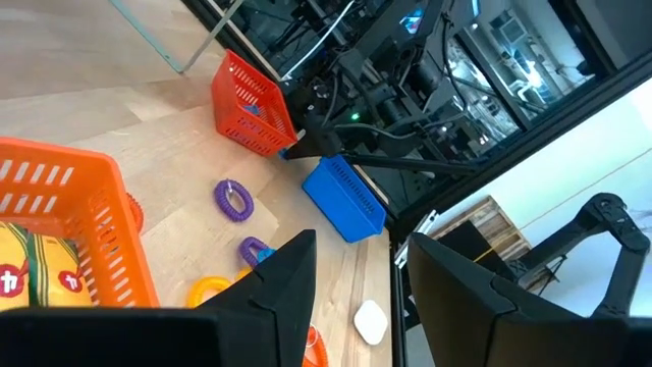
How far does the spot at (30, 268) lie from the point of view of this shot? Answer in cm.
I'd say 17.7 cm.
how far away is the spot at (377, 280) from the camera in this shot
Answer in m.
0.593 m or so.
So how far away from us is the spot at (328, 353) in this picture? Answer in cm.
About 37.2 cm.
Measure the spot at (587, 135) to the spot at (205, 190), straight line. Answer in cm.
It comes to 329.8 cm.
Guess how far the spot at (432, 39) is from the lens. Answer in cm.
About 52.2 cm.
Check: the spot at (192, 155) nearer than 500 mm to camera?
yes
